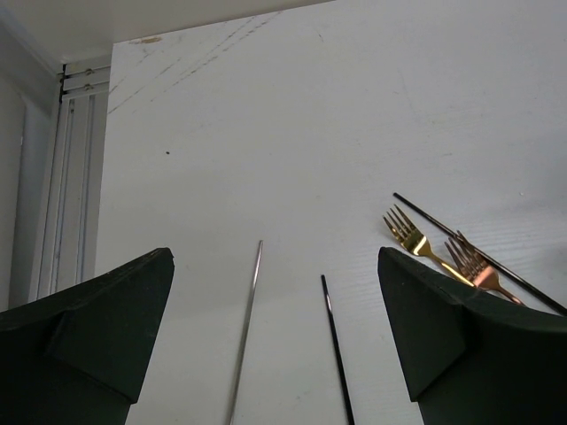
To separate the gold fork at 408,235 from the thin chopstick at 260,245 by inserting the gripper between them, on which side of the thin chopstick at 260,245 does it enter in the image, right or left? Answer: right
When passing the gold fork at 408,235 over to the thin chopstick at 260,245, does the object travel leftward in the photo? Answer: yes
